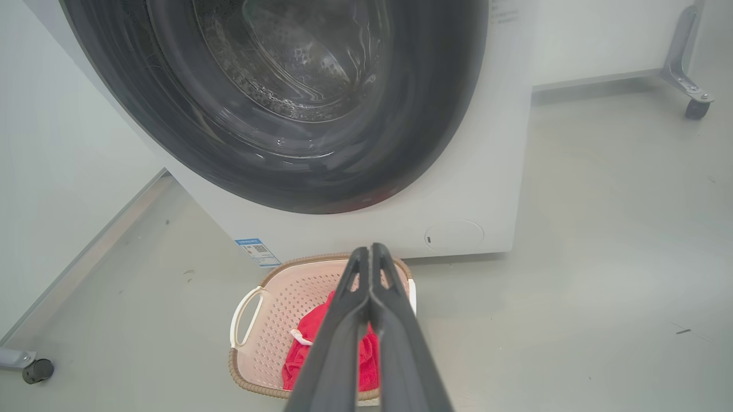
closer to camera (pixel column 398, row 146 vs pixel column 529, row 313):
Pixel column 398, row 146.
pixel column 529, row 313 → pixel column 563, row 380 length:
10.8 cm.
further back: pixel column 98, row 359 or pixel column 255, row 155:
Pixel column 98, row 359.
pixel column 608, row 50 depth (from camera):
74.6 cm.
